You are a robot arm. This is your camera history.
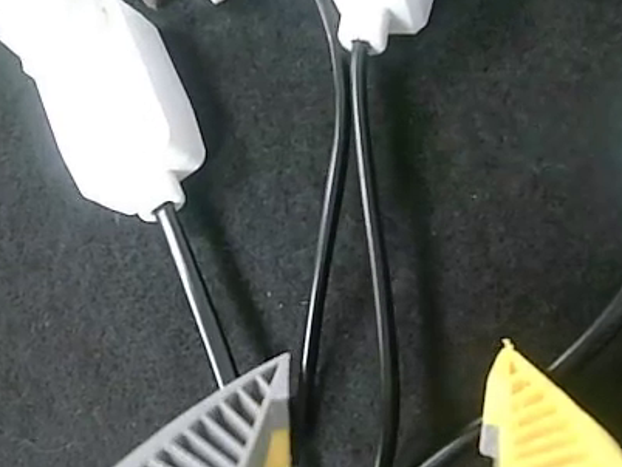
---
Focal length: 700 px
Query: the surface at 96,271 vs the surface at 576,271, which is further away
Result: the surface at 96,271
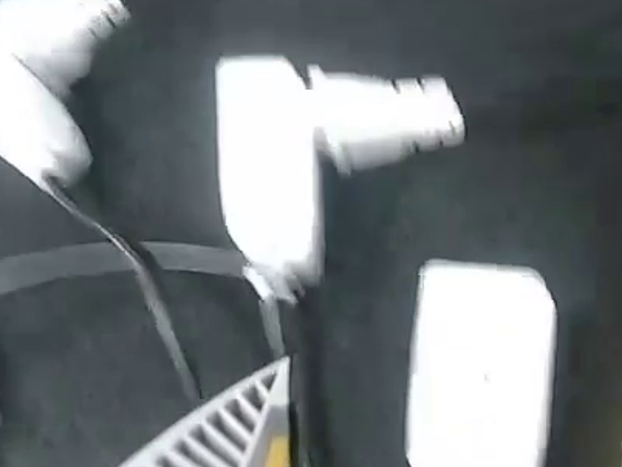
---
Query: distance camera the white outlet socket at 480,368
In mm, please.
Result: 163 mm
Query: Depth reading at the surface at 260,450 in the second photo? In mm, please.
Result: 105 mm
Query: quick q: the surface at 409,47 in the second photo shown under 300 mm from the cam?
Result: yes
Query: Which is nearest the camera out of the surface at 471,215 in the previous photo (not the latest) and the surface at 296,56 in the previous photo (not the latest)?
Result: the surface at 471,215 in the previous photo (not the latest)
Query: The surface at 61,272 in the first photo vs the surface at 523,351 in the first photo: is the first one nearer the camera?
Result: no
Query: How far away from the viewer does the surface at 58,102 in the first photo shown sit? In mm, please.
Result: 175 mm
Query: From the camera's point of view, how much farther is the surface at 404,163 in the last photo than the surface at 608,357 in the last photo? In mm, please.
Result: 37 mm
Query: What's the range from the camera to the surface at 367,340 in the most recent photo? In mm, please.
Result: 192 mm
